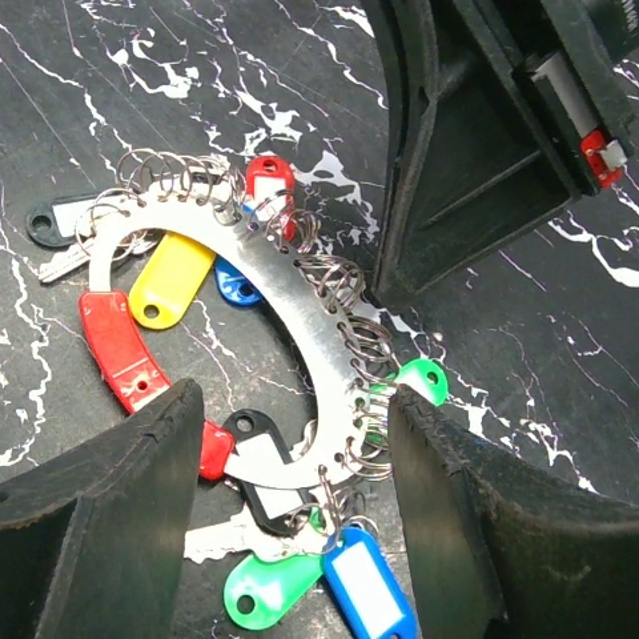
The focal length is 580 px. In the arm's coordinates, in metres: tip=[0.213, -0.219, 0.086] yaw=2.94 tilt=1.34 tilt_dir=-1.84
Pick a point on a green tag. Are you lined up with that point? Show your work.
Green tag: at (264, 589)
Spot straight below the gripper: (242, 452)
Offset right in the picture: about 0.010 m
Offset up in the picture: about -0.045 m
Picture right, in the arm's axes = (cos(yaw), sin(yaw)) = (cos(2.94), sin(2.94)) = (-0.980, 0.200)
Picture up, in the arm's axes = (-sin(yaw), cos(yaw)) = (-0.200, -0.980)
Move = offset right * picture right + offset up * picture up = 0.010 * (-0.980, 0.200) + (-0.045) * (-0.200, -0.980) = (-0.001, 0.046) m
New position = tip + move = (0.213, -0.219) + (-0.001, 0.046) = (0.212, -0.173) m
Distance to move = sqrt((-0.001)^2 + 0.046^2) = 0.046 m
Lined up (within 0.02 m)? 0.046 >= 0.02, so no
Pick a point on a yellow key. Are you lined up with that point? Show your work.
Yellow key: at (181, 260)
Spot straight below the gripper: (242, 452)
Offset right in the picture: about -0.028 m
Offset up in the picture: about 0.074 m
Picture right, in the arm's axes = (cos(yaw), sin(yaw)) = (cos(2.94), sin(2.94)) = (-0.980, 0.200)
Picture up, in the arm's axes = (-sin(yaw), cos(yaw)) = (-0.200, -0.980)
Move = offset right * picture right + offset up * picture up = -0.028 * (-0.980, 0.200) + 0.074 * (-0.200, -0.980) = (0.013, -0.078) m
New position = tip + move = (0.213, -0.219) + (0.013, -0.078) = (0.226, -0.297) m
Distance to move = sqrt(0.013^2 + (-0.078)^2) = 0.079 m
Lined up (within 0.02 m)? 0.079 >= 0.02, so no
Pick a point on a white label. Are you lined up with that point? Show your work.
White label: at (361, 579)
Spot straight below the gripper: (242, 452)
Offset right in the picture: about 0.045 m
Offset up in the picture: about -0.042 m
Picture right, in the arm's axes = (cos(yaw), sin(yaw)) = (cos(2.94), sin(2.94)) = (-0.980, 0.200)
Picture up, in the arm's axes = (-sin(yaw), cos(yaw)) = (-0.200, -0.980)
Move = offset right * picture right + offset up * picture up = 0.045 * (-0.980, 0.200) + (-0.042) * (-0.200, -0.980) = (-0.036, 0.050) m
New position = tip + move = (0.213, -0.219) + (-0.036, 0.050) = (0.177, -0.169) m
Distance to move = sqrt((-0.036)^2 + 0.050^2) = 0.062 m
Lined up (within 0.02 m)? 0.062 >= 0.02, so no
